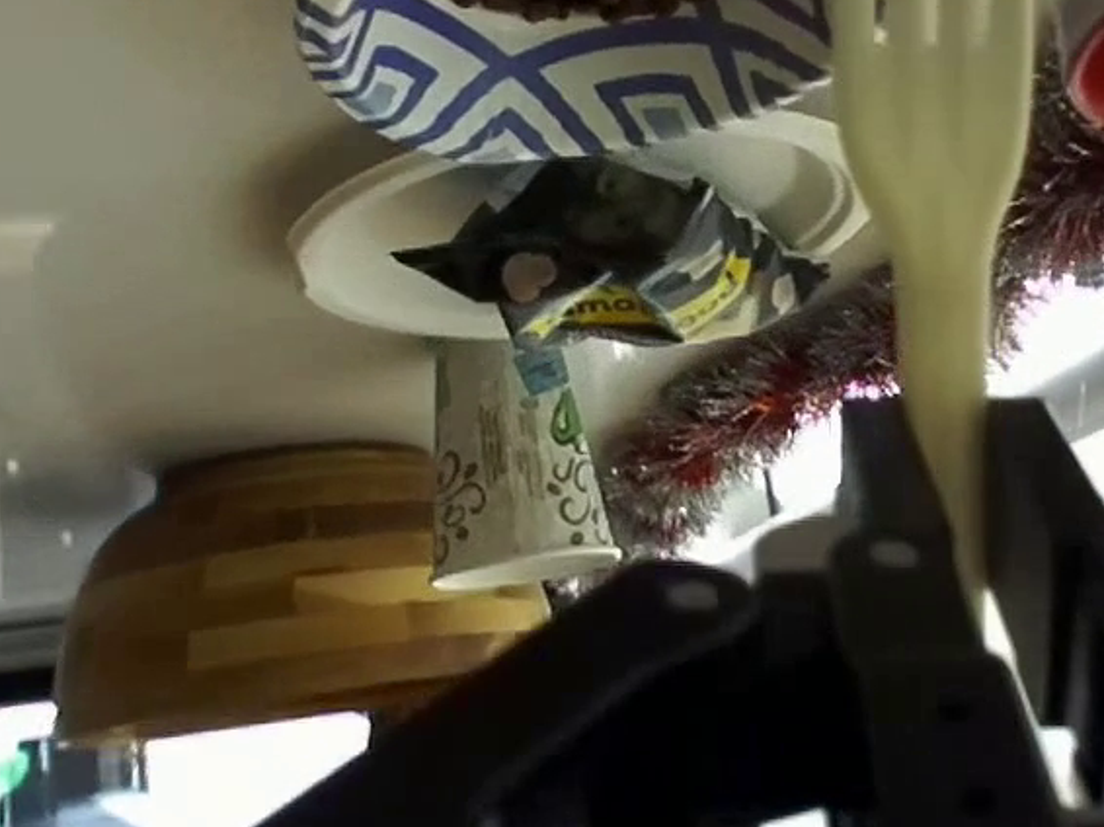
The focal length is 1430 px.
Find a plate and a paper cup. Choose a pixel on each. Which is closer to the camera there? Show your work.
Plate: pixel (355, 248), depth: about 50.2 cm
Paper cup: pixel (508, 478), depth: about 63.4 cm
Comparison: 50.2 < 63.4
Closer: plate
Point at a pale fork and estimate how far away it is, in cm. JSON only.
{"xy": [939, 116], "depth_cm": 17.3}
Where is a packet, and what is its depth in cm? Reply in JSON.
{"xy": [611, 252], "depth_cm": 44.8}
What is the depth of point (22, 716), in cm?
149.2
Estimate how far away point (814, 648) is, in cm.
12.2
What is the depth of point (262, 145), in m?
0.466
